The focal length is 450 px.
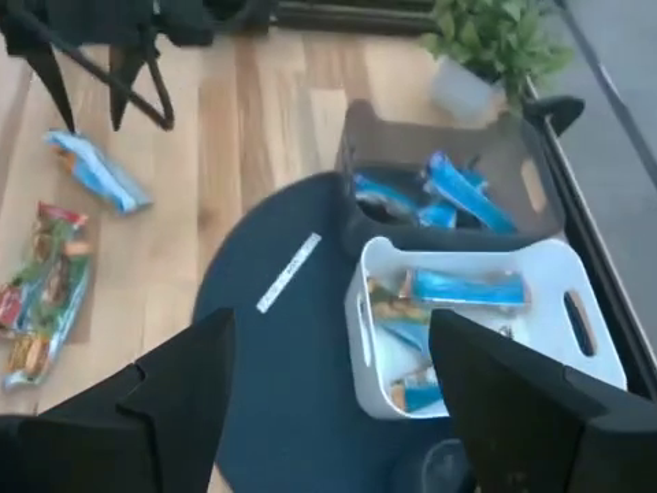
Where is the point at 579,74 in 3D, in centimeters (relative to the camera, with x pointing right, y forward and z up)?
(121.4, 225.9, 83.4)

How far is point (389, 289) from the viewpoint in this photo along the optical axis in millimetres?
410

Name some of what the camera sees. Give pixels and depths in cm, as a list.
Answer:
- white bin (564,267): 40.2 cm
- thin white stick (288,271): 41.7 cm
- dark bin (381,138): 47.2 cm

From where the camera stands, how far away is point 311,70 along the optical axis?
0.55 metres

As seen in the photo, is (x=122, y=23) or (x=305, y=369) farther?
(x=305, y=369)

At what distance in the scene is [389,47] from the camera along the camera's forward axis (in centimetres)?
60.5

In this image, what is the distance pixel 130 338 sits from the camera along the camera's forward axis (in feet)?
1.18

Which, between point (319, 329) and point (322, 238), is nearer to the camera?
point (319, 329)

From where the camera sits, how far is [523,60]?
0.47 metres

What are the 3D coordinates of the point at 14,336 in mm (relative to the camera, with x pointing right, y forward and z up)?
(-242, 322, -69)

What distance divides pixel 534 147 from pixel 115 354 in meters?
0.43

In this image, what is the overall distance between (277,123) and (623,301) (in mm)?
405

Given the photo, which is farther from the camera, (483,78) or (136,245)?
(483,78)

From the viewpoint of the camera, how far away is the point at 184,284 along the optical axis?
390 mm

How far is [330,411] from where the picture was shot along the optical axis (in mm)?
368

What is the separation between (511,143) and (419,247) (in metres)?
0.17

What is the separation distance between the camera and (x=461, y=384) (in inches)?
3.62

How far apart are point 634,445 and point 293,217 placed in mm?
403
